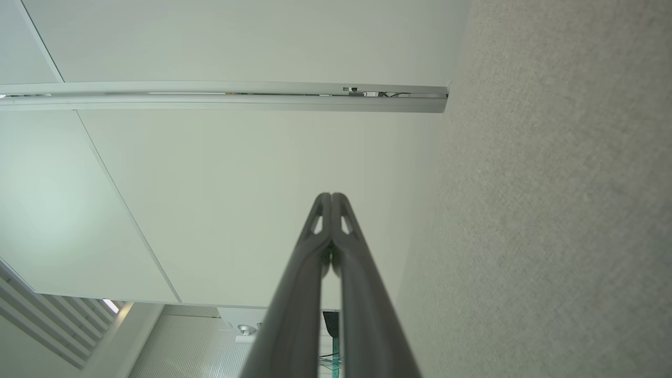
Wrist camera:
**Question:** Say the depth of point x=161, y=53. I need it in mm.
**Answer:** 618 mm

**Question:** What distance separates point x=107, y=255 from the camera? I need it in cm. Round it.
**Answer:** 104 cm

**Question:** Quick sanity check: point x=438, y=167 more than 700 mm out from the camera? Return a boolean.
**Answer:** false

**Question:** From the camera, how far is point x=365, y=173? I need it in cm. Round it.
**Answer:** 77 cm

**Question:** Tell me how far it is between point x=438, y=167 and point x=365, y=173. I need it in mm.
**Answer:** 403 mm

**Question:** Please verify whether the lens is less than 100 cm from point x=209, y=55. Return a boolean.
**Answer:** true

